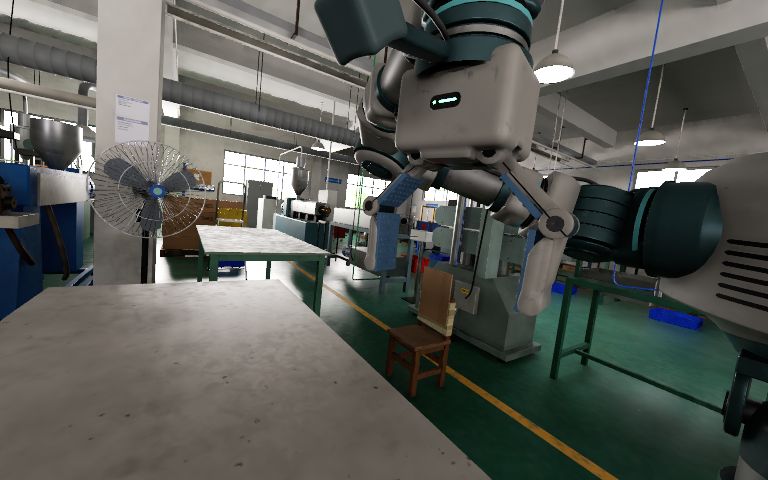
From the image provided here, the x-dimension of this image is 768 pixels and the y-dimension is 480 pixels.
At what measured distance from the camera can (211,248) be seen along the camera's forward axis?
5.445 feet

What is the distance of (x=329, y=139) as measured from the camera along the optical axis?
6120 mm

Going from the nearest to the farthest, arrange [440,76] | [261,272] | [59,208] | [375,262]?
[440,76] → [375,262] → [59,208] → [261,272]

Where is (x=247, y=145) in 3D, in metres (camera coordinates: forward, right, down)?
(11.244, -5.199, -3.599)

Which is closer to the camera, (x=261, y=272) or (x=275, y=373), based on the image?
(x=275, y=373)

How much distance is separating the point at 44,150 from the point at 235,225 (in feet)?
7.12

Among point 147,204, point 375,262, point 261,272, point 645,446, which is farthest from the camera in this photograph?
point 261,272

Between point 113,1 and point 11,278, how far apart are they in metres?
2.22

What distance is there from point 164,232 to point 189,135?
23.503 ft

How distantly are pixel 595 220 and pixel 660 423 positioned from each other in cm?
230.2

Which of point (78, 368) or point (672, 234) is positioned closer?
point (672, 234)

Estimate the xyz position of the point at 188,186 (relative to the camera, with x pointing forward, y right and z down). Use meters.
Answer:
(2.466, -1.633, -0.447)

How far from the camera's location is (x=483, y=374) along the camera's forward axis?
85.83 inches

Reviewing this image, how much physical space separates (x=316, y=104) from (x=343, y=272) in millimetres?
5840

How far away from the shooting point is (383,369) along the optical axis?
209.8 centimetres

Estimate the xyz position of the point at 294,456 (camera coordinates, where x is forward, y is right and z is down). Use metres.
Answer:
(0.356, -0.108, 0.261)

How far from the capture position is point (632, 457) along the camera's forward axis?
1511 millimetres

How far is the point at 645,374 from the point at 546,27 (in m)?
4.59

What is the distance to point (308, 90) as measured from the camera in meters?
6.52

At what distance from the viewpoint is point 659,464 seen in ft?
4.87

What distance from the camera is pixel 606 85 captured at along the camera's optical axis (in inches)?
225.98

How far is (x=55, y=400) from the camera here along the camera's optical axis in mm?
404
